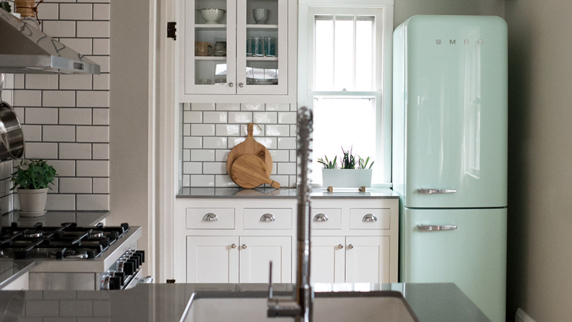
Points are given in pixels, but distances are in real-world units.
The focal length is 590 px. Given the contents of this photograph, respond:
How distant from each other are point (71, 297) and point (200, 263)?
2129mm

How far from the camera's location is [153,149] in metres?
3.03

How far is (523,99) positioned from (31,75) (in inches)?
110

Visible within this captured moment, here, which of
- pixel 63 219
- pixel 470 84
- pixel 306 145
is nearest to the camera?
pixel 306 145

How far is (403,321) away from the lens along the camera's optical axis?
142 centimetres

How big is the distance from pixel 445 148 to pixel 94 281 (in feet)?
7.15

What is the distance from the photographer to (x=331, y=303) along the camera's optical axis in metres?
1.52

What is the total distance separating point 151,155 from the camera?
296 cm

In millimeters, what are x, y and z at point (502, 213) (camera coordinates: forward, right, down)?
(3473, 1266, 308)

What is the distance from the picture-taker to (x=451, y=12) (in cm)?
409

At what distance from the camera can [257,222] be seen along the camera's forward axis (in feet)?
11.7

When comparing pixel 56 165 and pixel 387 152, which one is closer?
pixel 56 165

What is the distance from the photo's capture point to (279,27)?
3.73m

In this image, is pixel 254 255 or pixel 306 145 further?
pixel 254 255

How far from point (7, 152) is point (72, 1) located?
0.80m

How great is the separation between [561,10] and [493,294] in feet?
5.41

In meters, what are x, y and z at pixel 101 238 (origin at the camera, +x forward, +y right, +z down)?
(2.20, -0.68, 0.29)

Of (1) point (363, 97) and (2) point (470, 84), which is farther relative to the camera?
(1) point (363, 97)

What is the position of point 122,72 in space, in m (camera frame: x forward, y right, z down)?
(2.90, -0.80, -0.43)

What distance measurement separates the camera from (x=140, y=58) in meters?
2.89

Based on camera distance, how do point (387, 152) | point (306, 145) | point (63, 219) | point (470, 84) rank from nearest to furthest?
point (306, 145) < point (63, 219) < point (470, 84) < point (387, 152)

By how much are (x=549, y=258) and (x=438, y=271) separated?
0.61 meters

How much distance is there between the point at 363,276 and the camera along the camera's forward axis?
141 inches
